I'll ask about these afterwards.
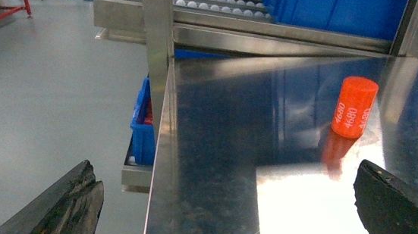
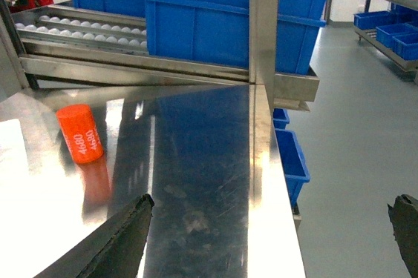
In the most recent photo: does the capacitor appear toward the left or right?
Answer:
left
